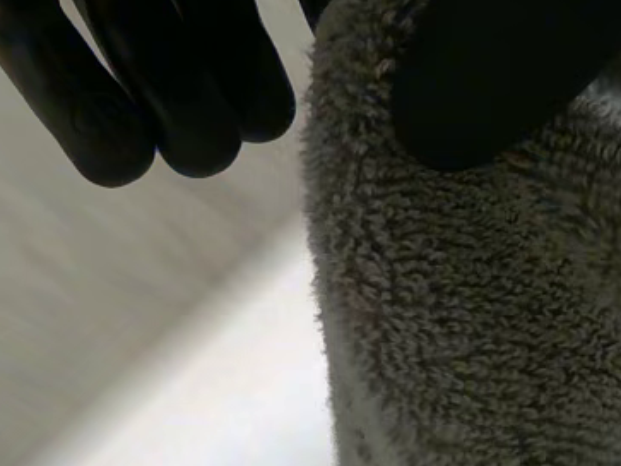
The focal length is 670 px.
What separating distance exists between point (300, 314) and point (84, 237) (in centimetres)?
19.4

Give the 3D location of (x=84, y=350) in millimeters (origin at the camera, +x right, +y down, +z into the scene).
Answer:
(-181, 94, 537)

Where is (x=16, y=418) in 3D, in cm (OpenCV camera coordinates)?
(-22.7, 14.3, 51.5)

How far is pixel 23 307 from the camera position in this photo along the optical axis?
20.05 inches

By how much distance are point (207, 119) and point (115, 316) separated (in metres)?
0.46

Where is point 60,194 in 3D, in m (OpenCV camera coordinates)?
(-0.197, -0.030, 0.519)

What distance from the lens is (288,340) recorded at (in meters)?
0.58

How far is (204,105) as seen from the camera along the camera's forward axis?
12.2cm

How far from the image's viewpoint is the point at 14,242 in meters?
0.50

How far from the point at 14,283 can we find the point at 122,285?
84 mm

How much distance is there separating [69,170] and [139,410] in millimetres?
204

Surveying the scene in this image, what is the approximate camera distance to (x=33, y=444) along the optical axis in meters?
0.52

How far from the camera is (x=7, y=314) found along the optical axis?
50.4 centimetres

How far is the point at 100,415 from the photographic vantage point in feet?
1.79

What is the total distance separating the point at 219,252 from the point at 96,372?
141mm

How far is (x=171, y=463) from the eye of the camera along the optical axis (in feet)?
1.69

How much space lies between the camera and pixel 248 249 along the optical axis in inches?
23.71
